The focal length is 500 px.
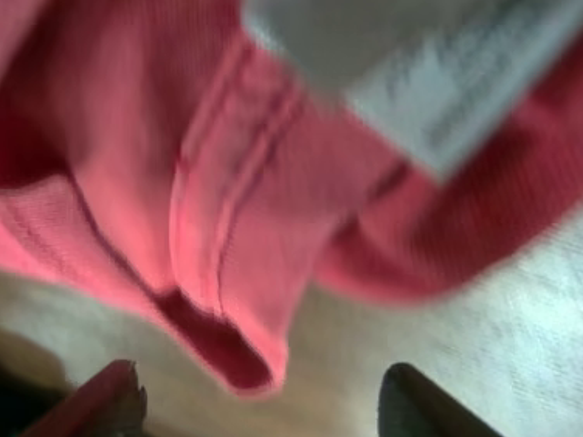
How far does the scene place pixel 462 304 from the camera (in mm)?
139

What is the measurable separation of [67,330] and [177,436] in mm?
68

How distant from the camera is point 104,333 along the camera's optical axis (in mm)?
194

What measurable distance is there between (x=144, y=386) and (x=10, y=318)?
0.066 meters

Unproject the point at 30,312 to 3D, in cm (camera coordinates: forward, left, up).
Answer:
(20.1, 10.8, -3.9)

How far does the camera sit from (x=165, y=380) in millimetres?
200

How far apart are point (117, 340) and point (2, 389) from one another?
9.2 cm

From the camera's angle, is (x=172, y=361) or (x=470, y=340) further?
(x=172, y=361)

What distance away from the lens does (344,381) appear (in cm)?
17.0

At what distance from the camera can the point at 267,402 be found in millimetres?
188

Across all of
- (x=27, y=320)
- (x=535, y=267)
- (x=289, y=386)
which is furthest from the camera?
(x=27, y=320)

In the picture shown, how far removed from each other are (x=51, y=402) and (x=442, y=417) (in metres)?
0.223

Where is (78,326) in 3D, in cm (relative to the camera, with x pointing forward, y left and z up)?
(19.7, 8.5, -4.3)

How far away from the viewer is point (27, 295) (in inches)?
7.69

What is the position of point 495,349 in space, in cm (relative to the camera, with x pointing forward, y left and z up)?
(14.5, -5.6, -3.6)

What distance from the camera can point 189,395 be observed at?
0.660ft

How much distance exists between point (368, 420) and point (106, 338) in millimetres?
104

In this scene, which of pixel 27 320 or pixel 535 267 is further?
pixel 27 320

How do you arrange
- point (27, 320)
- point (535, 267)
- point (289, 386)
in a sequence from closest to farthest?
point (535, 267), point (289, 386), point (27, 320)

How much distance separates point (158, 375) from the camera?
20.0 cm

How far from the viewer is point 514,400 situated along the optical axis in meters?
0.154

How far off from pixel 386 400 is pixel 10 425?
0.681 feet
